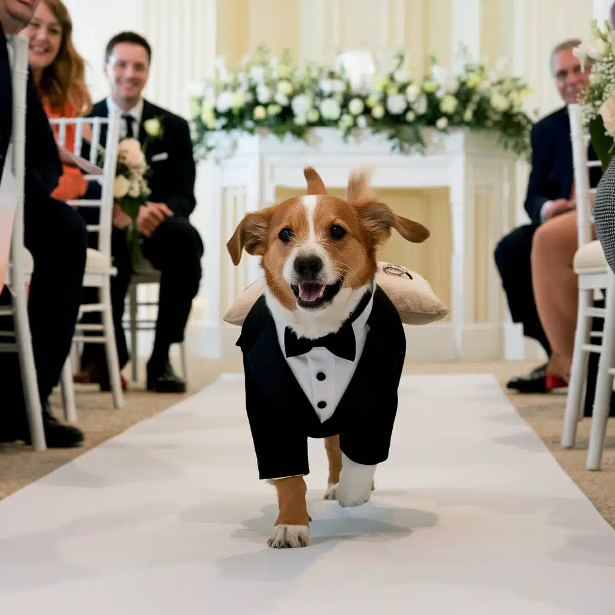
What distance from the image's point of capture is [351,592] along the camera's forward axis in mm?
1345

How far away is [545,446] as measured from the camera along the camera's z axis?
8.79 feet

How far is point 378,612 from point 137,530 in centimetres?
63

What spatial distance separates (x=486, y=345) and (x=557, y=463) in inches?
141

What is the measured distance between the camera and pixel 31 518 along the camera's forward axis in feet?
5.94

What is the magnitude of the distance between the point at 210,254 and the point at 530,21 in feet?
9.55

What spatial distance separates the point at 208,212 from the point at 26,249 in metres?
4.25

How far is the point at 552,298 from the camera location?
10.8 feet

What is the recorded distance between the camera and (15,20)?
104 inches

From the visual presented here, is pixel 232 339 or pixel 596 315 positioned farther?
pixel 232 339

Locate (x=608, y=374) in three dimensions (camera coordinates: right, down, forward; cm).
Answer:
(77, 17, 234)

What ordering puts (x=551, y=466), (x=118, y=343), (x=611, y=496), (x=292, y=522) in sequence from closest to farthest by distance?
1. (x=292, y=522)
2. (x=611, y=496)
3. (x=551, y=466)
4. (x=118, y=343)

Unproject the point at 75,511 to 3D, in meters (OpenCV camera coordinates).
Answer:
(-0.47, 0.42, 1.87)

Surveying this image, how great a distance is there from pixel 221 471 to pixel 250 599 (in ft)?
3.36

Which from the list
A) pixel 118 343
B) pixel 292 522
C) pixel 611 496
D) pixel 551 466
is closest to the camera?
pixel 292 522

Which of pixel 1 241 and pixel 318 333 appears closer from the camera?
pixel 318 333

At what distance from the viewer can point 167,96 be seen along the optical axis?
6.74 meters

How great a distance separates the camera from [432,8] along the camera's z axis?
22.8ft

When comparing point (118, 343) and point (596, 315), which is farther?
point (118, 343)

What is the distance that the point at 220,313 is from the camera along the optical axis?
598 cm

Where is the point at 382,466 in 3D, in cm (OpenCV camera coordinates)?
(20, 41, 239)

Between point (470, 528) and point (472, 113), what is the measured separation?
4307 mm

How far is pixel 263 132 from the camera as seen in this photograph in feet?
19.2
